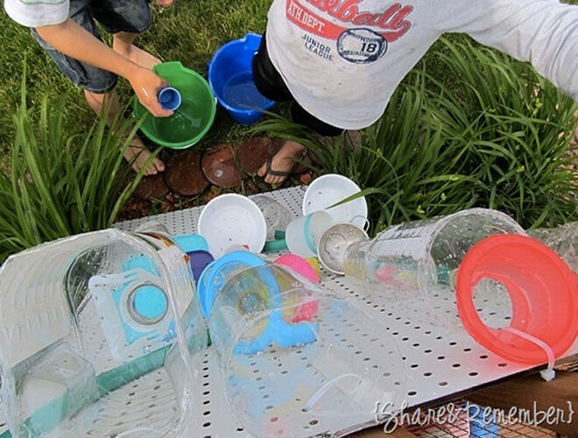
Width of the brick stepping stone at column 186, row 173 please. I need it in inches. 5.1 inches
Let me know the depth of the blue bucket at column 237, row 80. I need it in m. 2.495 metres
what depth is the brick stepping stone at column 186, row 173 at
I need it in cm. 245.6 centimetres
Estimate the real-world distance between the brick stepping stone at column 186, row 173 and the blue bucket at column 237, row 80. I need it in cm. 32.6 centimetres
